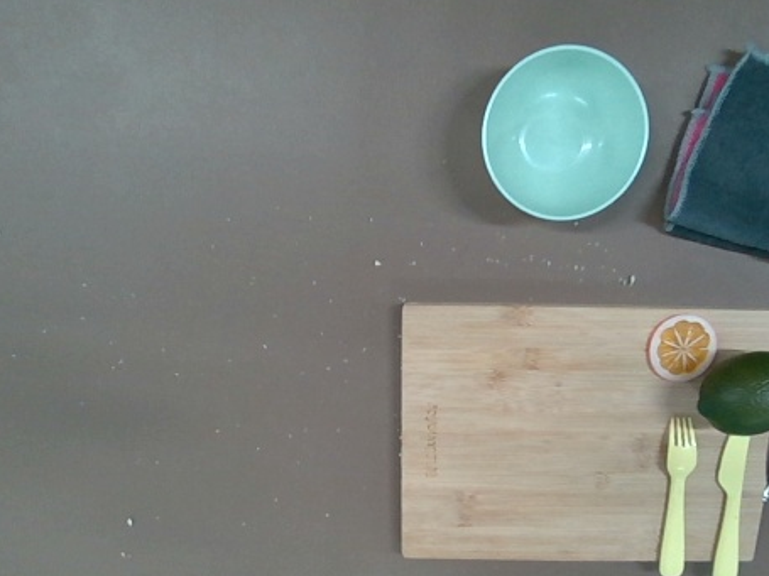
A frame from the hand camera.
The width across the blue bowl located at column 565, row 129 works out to twelve centimetres.
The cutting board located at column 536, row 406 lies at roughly fifty-seven centimetres from the camera.
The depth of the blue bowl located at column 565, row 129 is fifty centimetres.
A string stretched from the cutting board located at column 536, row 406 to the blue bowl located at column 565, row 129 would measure twenty-three centimetres.
